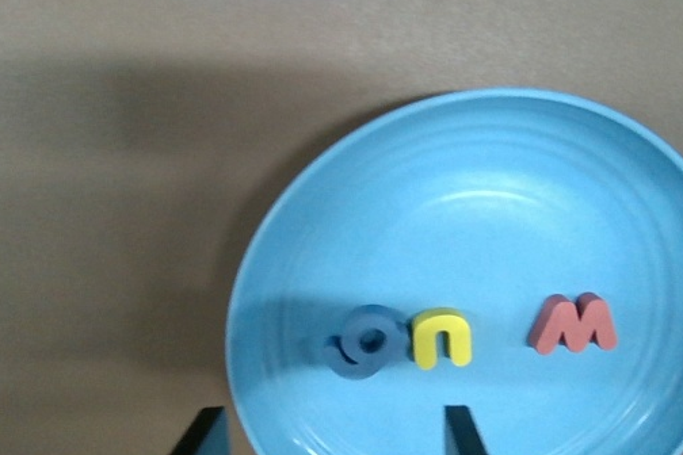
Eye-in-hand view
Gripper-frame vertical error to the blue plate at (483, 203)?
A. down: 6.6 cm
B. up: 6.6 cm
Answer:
B
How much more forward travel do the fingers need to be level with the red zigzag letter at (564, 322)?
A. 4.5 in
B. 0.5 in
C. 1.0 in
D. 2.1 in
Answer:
D
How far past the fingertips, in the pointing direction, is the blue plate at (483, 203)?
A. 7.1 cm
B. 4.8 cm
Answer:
B
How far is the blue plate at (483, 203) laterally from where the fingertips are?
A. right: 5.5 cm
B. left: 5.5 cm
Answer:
A
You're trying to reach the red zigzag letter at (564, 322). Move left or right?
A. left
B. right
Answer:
B
